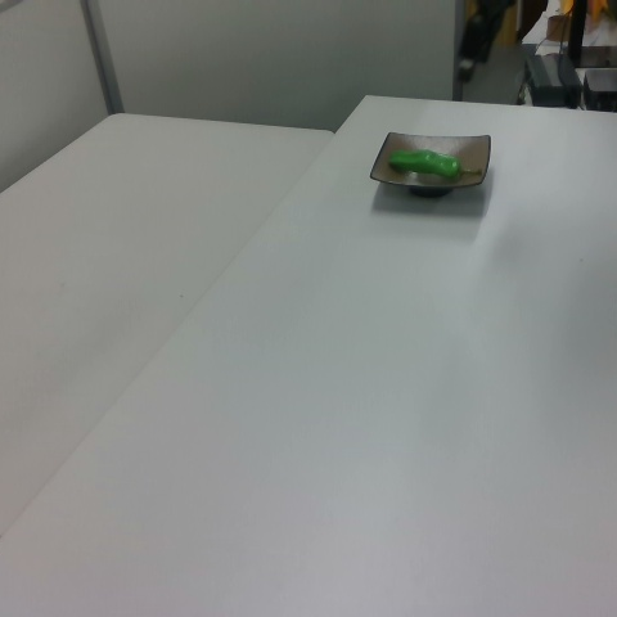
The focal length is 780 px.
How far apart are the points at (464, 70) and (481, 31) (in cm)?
7.1
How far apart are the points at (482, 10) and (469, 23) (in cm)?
3.4
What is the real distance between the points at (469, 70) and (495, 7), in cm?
9.7
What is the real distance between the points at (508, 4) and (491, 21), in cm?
3.6
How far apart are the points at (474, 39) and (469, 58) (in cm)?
2.9
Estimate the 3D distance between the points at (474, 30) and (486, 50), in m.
0.132
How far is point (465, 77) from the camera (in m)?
1.222
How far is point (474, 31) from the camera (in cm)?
116.1
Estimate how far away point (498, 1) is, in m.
1.158
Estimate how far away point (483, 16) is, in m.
1.176
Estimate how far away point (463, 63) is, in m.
1.210
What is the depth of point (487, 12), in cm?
116.9
